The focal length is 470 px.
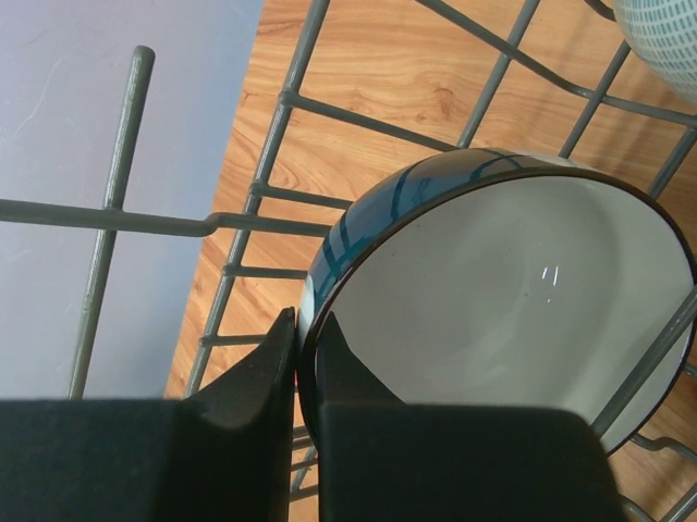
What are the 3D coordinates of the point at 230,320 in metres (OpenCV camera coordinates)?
(-0.123, 0.062, 0.485)

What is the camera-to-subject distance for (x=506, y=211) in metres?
0.146

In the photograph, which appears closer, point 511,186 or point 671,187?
point 511,186

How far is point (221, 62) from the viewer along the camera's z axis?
21.31 inches

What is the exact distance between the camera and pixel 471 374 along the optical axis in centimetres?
17.5

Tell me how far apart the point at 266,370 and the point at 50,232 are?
52.8 cm

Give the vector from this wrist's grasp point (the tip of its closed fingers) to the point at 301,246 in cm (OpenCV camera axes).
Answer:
(-2.9, -3.1, 25.2)

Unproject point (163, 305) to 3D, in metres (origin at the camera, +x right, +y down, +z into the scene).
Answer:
(-0.249, 0.059, 0.623)

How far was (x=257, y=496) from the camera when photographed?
0.059 m

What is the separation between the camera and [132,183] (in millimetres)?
537

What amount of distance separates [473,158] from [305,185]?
0.290 meters

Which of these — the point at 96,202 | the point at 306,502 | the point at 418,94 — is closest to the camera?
the point at 306,502

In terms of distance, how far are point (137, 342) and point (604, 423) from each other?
60.5cm

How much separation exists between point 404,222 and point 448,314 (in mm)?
66

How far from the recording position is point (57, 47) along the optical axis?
0.448 metres

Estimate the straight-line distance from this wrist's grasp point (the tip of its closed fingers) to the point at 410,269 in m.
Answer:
0.036

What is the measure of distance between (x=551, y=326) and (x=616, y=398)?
0.098 feet

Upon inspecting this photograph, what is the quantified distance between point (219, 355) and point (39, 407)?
485mm

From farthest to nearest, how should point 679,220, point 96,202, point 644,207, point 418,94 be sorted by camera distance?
point 96,202 → point 418,94 → point 679,220 → point 644,207

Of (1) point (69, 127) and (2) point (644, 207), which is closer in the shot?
(2) point (644, 207)

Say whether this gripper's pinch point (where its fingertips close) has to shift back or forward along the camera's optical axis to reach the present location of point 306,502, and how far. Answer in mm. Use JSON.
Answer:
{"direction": "back", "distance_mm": 87}

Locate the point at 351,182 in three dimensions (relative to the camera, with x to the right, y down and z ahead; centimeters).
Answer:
(0.2, -6.0, 35.8)

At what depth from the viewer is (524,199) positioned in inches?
5.58

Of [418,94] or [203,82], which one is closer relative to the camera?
[418,94]

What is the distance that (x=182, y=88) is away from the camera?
52.8cm

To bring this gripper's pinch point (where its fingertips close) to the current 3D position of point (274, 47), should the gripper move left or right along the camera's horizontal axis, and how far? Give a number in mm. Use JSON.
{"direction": "left", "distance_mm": 61}

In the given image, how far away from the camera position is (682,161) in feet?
0.630
